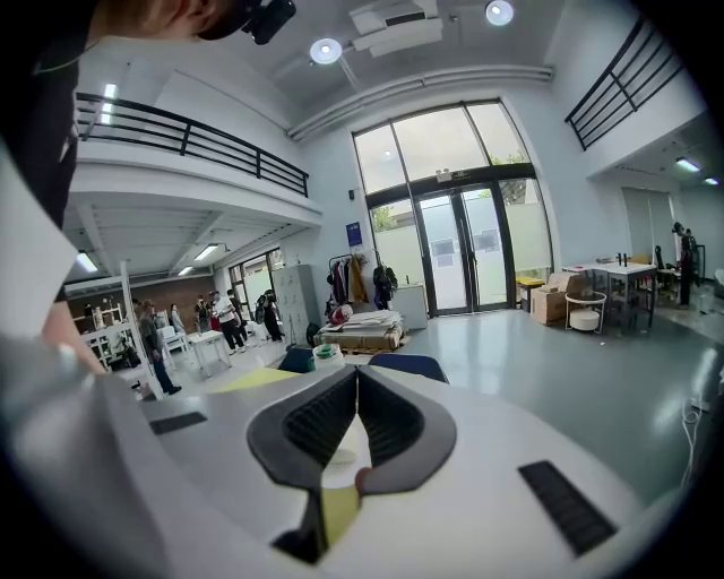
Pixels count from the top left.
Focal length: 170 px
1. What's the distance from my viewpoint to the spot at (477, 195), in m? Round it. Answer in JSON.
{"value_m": 2.62}
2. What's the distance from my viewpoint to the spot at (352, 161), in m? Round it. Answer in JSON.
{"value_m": 3.16}
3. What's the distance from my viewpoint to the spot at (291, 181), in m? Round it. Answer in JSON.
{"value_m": 3.15}
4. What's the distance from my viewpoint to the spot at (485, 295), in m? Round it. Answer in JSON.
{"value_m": 2.83}
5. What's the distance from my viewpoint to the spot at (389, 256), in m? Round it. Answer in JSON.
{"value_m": 3.43}
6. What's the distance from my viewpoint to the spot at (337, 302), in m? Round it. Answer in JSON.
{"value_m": 3.12}
